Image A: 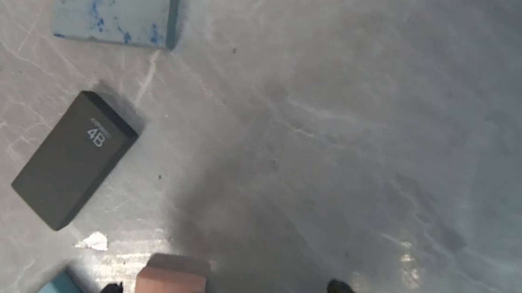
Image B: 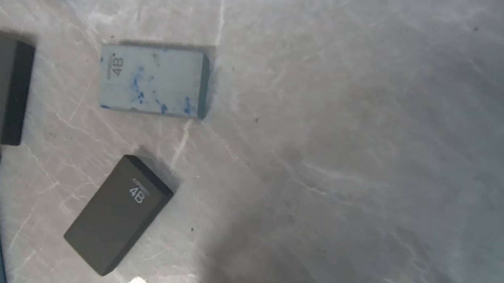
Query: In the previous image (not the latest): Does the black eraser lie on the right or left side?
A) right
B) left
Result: B)
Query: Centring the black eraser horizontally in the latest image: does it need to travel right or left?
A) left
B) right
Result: B)
